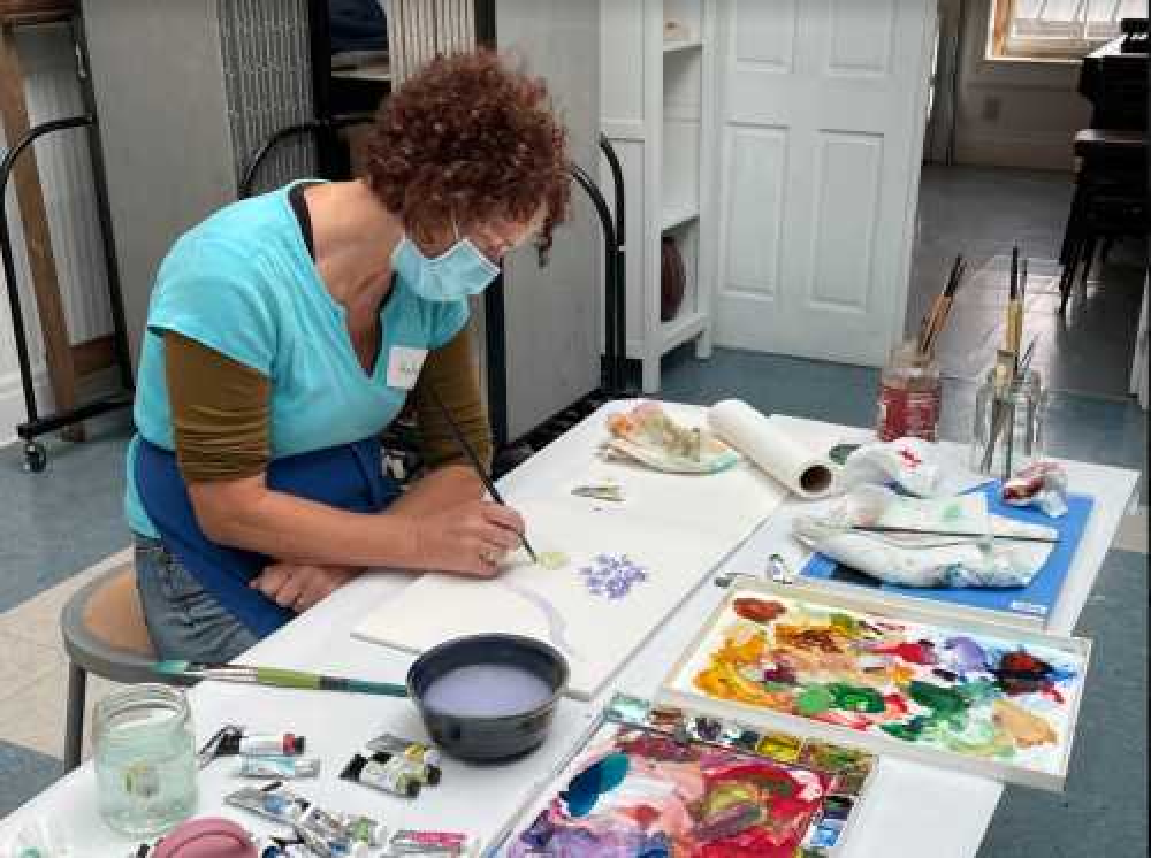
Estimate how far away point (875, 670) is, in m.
1.082
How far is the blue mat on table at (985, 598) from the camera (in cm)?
125.9
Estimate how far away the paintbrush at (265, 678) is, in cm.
108.3
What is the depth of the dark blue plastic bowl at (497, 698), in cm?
99.3
